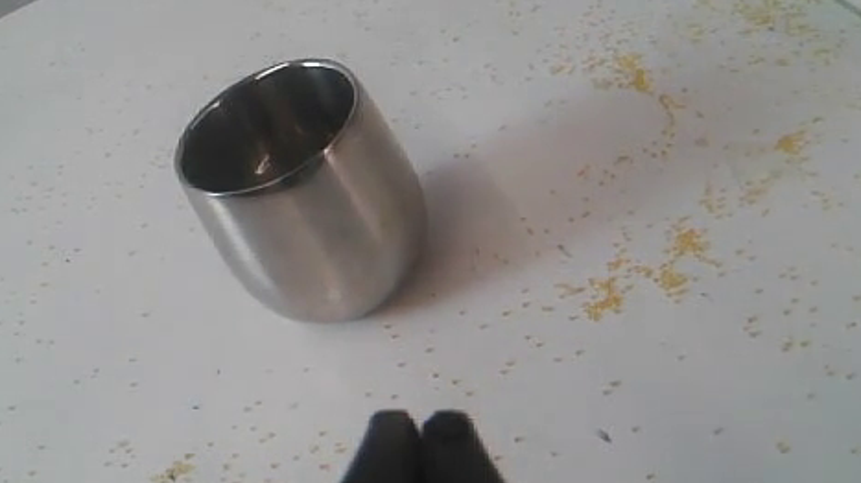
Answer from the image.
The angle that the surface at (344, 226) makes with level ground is 88°.
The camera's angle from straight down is 48°.
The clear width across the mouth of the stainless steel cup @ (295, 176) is 61 millimeters.
